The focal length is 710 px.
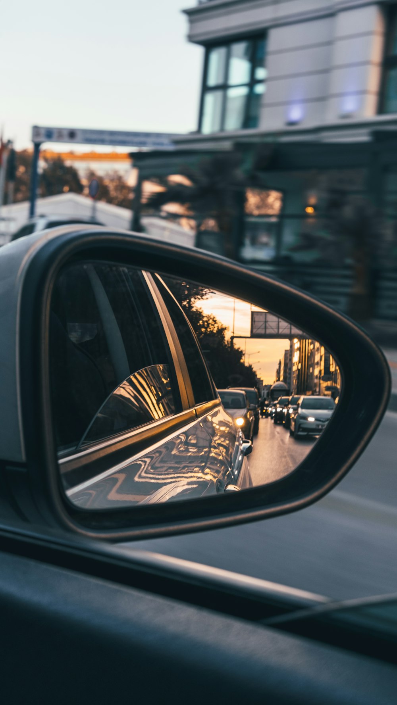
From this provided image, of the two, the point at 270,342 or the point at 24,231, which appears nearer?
the point at 270,342

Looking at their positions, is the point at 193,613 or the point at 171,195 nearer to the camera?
the point at 193,613

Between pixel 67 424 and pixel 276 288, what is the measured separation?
0.61 m

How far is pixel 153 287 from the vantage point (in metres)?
1.70

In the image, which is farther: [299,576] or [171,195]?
[171,195]

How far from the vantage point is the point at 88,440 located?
1511 millimetres

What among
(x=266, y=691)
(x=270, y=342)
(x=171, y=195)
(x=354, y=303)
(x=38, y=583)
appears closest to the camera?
(x=266, y=691)

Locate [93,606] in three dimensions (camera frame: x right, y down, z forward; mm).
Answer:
(-177, 429, 1193)

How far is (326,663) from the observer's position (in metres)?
1.09

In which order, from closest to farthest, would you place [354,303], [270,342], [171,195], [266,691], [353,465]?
[266,691] → [270,342] → [353,465] → [354,303] → [171,195]

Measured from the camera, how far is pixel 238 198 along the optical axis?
19.3 meters

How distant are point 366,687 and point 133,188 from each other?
73.4 feet

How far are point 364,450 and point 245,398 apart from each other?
0.52 m

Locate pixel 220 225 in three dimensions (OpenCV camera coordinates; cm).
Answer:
(58, -339, 1883)

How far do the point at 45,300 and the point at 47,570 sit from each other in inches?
19.4

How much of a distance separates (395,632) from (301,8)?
63.7 feet

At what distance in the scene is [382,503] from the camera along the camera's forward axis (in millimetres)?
2814

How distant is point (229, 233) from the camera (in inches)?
756

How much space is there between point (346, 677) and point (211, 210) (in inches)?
702

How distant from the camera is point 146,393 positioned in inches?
67.1

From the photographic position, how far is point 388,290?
15.5 metres

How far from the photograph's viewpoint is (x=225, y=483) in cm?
157

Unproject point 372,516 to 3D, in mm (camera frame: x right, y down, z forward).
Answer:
(649, 612, 2631)
